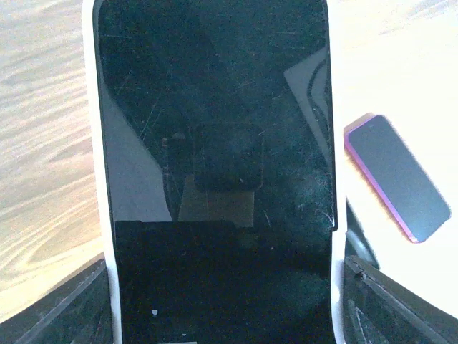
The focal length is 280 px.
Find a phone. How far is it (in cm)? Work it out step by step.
Pixel: (374, 145)
Opposite edges: (359, 123), (434, 231)
Size in pixels = √((434 - 359)² + (231 - 123)²) = 131 px
Actual size ≈ 14.8 cm
Distance = focal length × actual size / size in pixels = 280 × 14.8 / 131 = 31.6 cm
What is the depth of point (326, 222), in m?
0.088
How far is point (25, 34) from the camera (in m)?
0.284
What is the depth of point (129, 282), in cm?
8.3
